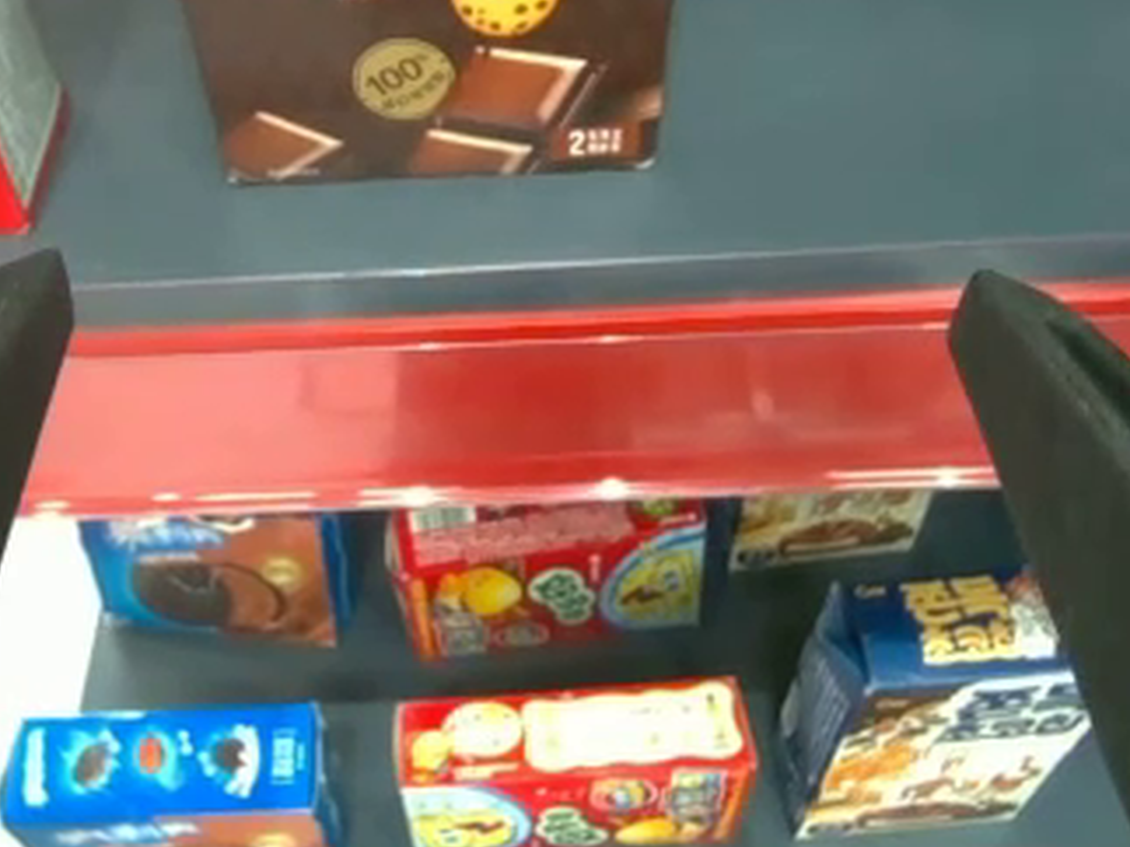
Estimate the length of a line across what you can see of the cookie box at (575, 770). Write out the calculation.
Real size ≈ 14.8 cm
Edge pixels: (401, 783), (754, 757)
Size in the image = √((754 - 401)² + (783 - 757)²) = 354 px
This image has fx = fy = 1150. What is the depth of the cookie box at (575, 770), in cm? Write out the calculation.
Depth = focal length · real size / size in the image = 1150 · 14.8 / 354 = 48.1 cm
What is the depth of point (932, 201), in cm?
22.2
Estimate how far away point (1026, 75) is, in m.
0.246
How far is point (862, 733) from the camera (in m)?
0.450
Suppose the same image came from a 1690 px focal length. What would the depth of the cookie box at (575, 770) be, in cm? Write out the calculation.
Depth = focal length · real size / size in the image = 1690 · 14.8 / 354 = 70.7 cm
